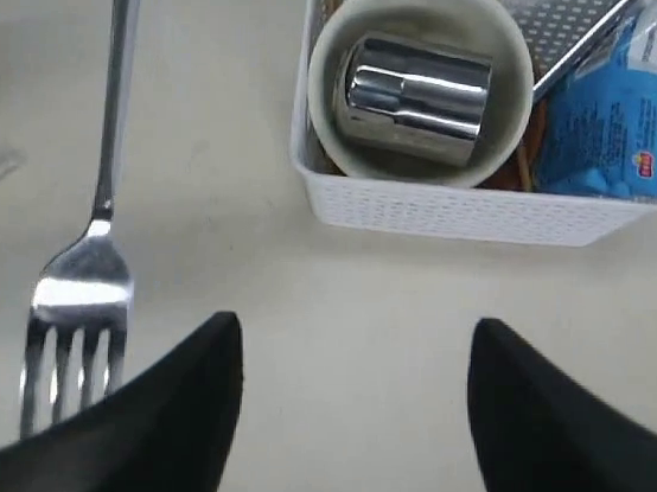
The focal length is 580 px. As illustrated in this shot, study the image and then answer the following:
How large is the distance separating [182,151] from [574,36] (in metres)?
0.276

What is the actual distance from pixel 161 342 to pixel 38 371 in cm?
7.2

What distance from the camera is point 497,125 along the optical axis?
1.092 ft

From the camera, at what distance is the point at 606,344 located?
0.370 m

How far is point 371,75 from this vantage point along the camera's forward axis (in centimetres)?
31.5

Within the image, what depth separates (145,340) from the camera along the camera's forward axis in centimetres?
37.4

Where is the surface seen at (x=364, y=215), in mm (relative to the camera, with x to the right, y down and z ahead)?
(22, -19, 359)

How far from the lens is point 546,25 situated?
370mm

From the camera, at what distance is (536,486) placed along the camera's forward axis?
3.34 inches

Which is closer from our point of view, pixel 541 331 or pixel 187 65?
pixel 541 331

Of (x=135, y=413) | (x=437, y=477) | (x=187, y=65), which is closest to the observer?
(x=135, y=413)

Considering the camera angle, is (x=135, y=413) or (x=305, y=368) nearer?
(x=135, y=413)

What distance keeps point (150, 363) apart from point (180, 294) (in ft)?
0.149

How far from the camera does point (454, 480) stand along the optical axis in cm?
34.6

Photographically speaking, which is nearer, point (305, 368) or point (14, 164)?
point (305, 368)

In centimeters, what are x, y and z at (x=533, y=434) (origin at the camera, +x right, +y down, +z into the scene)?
(3.0, 2.7, 8.7)

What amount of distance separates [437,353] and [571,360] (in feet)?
0.272

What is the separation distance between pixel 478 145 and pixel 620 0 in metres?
0.119

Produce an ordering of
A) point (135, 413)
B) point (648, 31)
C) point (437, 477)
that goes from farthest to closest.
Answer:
point (437, 477)
point (648, 31)
point (135, 413)

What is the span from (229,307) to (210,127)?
0.441 feet

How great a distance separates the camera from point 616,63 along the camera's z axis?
0.313 metres

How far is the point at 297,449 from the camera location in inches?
13.87

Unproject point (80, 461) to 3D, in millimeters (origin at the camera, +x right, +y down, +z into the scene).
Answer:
(-27, 23, 65)
